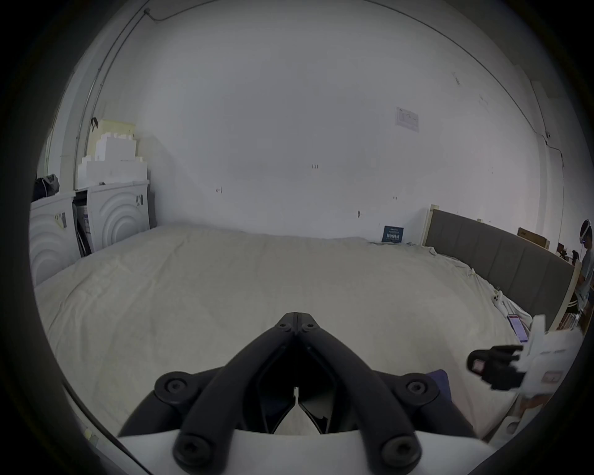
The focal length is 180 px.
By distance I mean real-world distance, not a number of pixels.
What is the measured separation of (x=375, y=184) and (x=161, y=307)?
129.2 centimetres

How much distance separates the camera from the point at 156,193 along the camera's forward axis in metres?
1.096

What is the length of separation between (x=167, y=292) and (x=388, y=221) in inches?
52.25

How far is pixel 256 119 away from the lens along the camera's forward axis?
97.3cm

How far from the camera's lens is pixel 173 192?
110.0cm

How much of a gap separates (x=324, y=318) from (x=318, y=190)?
0.873m

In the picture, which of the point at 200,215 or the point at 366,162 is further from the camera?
the point at 200,215

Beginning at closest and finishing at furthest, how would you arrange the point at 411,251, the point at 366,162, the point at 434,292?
the point at 434,292 < the point at 411,251 < the point at 366,162

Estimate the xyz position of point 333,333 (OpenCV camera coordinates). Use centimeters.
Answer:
(8.4, 22.3, 36.6)

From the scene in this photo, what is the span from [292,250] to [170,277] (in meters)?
0.547

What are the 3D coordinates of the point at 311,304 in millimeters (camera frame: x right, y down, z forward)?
(39, 184, 467)

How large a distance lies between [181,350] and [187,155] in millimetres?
1270

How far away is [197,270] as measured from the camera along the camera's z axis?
1.821 ft

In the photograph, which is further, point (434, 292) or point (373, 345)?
point (434, 292)

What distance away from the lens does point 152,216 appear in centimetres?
115.0

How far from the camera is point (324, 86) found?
0.896 m

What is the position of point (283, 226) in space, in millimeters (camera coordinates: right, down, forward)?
(-97, -81, 1178)

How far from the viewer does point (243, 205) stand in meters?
1.139

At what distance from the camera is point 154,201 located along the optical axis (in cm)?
111.5

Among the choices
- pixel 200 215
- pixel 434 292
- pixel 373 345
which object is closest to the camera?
pixel 373 345

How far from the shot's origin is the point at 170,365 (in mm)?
213

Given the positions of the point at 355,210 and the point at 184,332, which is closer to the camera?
the point at 184,332

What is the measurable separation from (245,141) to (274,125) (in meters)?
0.221
